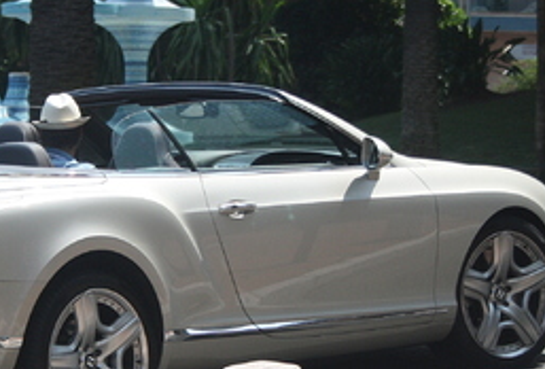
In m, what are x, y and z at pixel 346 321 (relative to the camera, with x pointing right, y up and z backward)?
(0.35, -0.64, -8.40)

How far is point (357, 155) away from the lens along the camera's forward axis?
28.9 feet

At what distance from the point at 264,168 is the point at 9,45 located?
37343mm

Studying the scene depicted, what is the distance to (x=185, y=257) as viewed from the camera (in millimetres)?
7689

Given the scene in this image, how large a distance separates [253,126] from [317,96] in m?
41.9

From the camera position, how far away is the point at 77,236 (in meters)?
7.21

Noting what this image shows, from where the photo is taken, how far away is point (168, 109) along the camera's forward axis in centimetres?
846

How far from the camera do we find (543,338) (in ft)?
31.1

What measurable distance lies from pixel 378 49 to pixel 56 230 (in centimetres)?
4082

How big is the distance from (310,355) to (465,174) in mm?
1412

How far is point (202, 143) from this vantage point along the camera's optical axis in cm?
835

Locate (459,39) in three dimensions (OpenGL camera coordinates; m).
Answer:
(4.87, 3.80, -46.60)

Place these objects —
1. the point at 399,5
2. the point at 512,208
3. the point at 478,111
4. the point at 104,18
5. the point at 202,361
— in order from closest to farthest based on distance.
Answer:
the point at 202,361, the point at 512,208, the point at 104,18, the point at 478,111, the point at 399,5

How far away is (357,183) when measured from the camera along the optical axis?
8.57 meters

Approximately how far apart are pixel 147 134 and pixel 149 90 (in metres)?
0.55

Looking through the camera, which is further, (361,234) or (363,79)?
(363,79)

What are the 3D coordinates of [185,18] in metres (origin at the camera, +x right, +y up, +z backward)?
(-1.20, 2.31, -24.48)

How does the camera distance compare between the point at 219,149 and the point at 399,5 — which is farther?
the point at 399,5

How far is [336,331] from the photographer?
8363 mm

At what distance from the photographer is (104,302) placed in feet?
24.1

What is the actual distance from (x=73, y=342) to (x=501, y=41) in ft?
231

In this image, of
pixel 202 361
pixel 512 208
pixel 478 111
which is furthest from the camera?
pixel 478 111

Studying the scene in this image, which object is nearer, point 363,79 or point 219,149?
point 219,149
